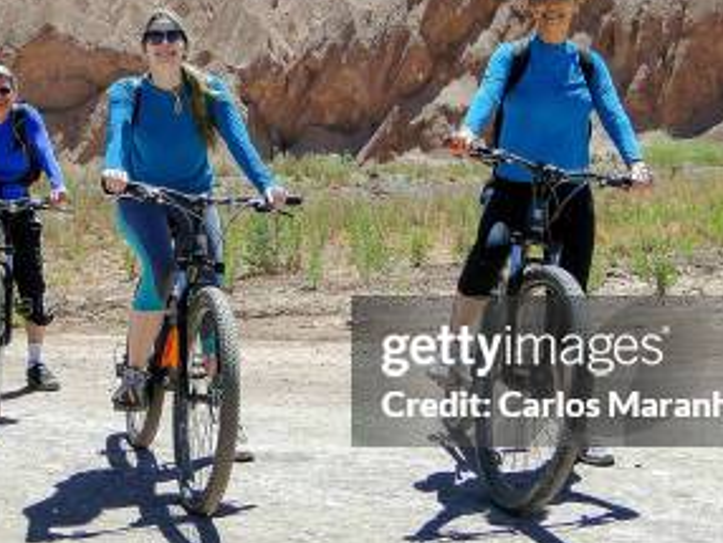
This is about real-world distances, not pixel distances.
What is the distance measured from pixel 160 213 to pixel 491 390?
67.6 inches

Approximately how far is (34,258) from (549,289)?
13.6 feet

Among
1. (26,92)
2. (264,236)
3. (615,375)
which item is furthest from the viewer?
(26,92)

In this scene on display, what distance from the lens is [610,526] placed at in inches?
202

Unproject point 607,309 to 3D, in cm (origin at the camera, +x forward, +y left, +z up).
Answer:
(1074, -196, -29)

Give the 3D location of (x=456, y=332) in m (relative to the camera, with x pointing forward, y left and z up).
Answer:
(6.35, -0.45, -0.29)

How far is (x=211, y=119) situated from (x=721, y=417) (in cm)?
310

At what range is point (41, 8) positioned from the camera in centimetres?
5203

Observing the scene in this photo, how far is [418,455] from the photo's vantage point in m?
6.41

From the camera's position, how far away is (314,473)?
6.00 metres

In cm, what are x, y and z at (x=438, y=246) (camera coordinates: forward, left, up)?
(1639, -95, 32)

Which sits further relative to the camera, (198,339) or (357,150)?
(357,150)

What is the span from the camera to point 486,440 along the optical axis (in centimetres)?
555

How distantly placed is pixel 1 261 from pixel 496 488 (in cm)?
377

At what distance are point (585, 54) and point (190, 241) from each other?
6.80 feet

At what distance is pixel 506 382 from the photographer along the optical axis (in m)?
5.65

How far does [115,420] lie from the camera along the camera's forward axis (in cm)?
736

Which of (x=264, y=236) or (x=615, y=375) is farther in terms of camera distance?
(x=264, y=236)

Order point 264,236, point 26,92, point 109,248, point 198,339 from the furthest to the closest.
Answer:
1. point 26,92
2. point 109,248
3. point 264,236
4. point 198,339

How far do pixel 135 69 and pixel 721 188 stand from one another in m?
32.8

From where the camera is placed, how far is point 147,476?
6088mm

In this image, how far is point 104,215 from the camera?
21.3 meters

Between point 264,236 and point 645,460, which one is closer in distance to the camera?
point 645,460
